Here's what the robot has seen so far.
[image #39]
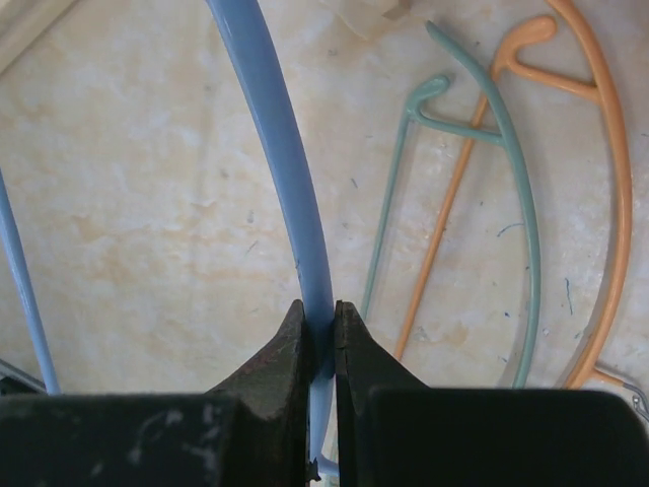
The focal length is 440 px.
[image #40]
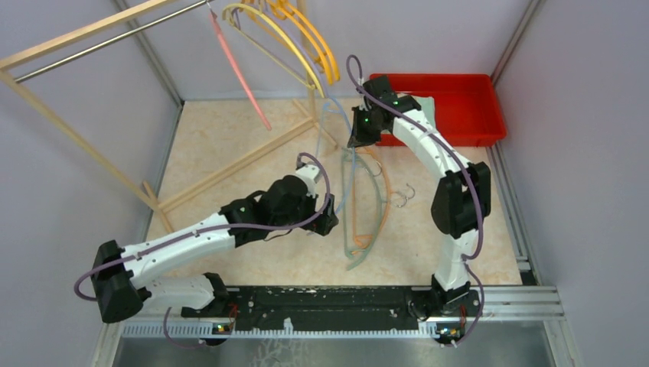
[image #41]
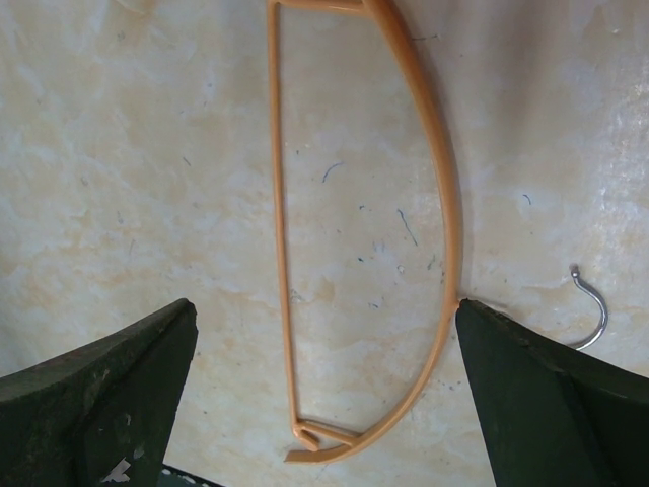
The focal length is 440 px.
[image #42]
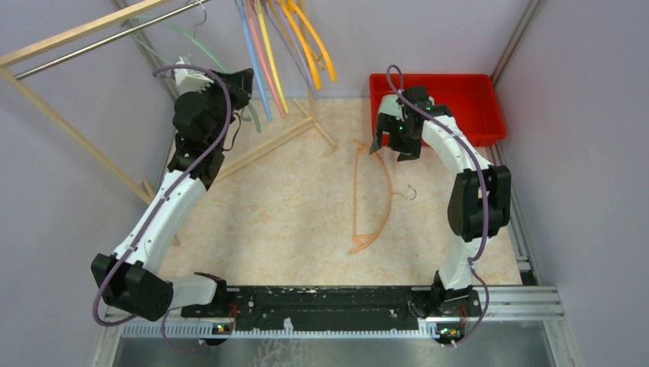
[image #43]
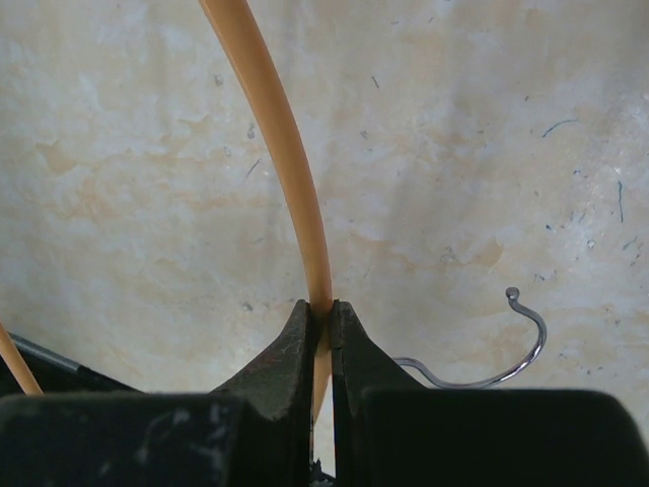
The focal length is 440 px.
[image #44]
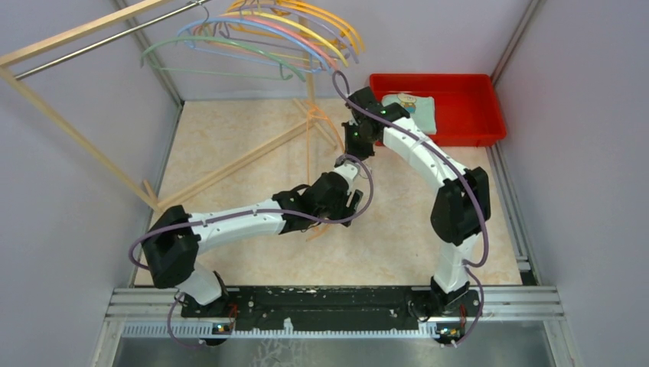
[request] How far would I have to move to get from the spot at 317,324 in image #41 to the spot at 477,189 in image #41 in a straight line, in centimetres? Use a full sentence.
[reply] The spot at 317,324 in image #41 and the spot at 477,189 in image #41 sit about 14.9 centimetres from each other.
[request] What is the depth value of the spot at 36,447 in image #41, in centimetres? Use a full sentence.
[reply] In camera coordinates, the spot at 36,447 in image #41 has a depth of 7.0 centimetres.
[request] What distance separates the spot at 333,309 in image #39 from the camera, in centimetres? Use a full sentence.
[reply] The range from the camera to the spot at 333,309 in image #39 is 12.6 centimetres.
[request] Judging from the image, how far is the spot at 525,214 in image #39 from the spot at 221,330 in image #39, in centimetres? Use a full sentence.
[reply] The Euclidean distance from the spot at 525,214 in image #39 to the spot at 221,330 in image #39 measures 27.0 centimetres.
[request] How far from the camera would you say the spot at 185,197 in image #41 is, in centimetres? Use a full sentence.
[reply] Along the camera's viewing axis, the spot at 185,197 in image #41 is 31.0 centimetres out.
